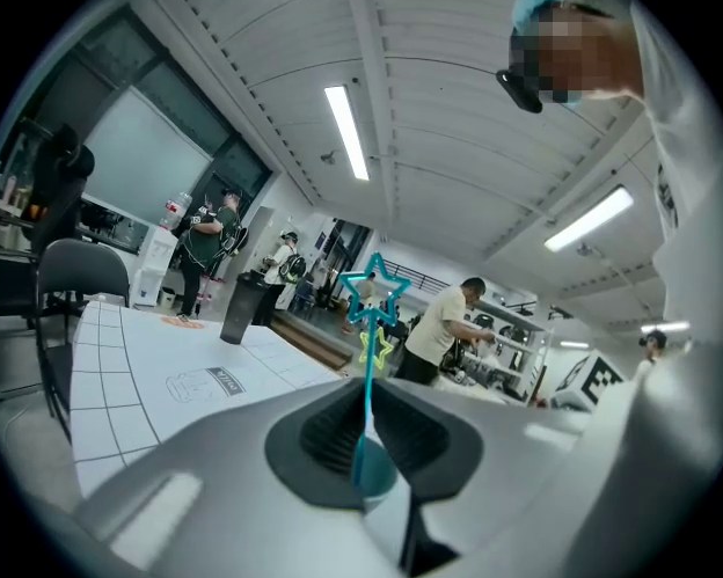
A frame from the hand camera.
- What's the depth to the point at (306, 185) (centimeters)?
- approx. 330 centimeters
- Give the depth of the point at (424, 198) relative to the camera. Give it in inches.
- approx. 98 inches
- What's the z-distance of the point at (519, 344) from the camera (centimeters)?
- approx. 201 centimeters
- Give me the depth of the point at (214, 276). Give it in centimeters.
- approx. 242 centimeters
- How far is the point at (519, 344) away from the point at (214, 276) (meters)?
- approx. 4.94 meters
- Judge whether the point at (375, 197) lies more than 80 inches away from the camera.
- yes
